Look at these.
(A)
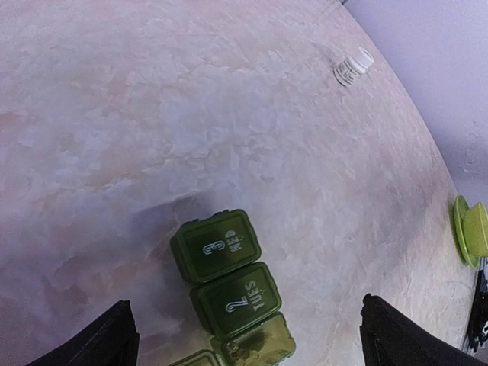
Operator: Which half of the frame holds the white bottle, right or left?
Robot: right
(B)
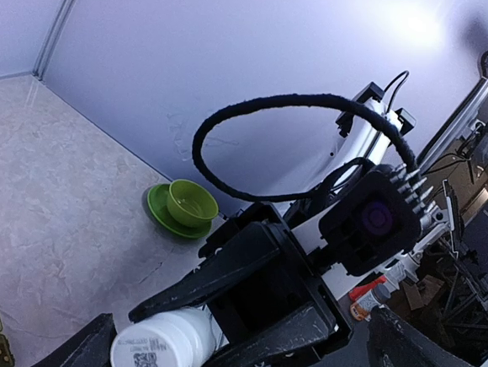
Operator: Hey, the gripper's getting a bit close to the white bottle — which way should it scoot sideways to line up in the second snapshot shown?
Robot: left
